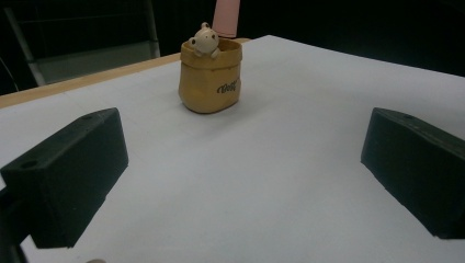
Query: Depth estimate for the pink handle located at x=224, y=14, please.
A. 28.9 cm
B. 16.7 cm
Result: A
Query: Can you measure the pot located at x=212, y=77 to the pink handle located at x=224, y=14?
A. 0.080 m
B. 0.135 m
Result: A
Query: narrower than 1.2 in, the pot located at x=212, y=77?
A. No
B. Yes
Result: A
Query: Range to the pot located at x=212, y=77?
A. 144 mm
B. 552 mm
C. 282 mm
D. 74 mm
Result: C
